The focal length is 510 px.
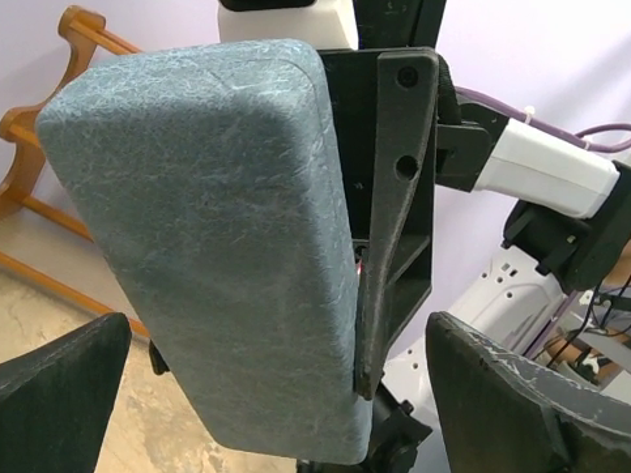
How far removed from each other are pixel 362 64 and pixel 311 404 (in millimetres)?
127

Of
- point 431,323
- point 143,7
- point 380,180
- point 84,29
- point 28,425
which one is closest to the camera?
point 28,425

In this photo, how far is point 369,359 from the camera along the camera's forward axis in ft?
0.528

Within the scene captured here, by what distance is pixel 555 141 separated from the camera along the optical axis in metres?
0.390

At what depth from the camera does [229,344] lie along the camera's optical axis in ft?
0.509

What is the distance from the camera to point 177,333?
0.517 feet

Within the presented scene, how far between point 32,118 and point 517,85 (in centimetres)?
65.3

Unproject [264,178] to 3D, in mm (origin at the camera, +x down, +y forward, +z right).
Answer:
(-13, 110, -11)

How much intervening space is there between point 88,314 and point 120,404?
0.145 meters

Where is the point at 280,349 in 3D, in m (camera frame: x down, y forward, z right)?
(0.034, 0.152, -0.011)

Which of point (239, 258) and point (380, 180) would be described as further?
point (380, 180)

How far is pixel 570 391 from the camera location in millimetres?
93

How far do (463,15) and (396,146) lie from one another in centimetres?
60.8

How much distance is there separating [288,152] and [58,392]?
0.067m

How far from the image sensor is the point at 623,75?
0.738 meters

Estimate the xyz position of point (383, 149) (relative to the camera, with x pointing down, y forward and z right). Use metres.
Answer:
(-0.032, 0.187, 0.025)

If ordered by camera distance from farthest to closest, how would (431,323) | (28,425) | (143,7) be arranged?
(143,7) > (431,323) > (28,425)

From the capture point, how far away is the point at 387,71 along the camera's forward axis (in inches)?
7.27

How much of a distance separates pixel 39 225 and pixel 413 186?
2.207 feet

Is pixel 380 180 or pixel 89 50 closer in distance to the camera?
pixel 380 180

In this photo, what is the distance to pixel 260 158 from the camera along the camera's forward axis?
4.20 inches

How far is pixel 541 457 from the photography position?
0.256 feet

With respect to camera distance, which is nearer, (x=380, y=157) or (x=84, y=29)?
(x=380, y=157)
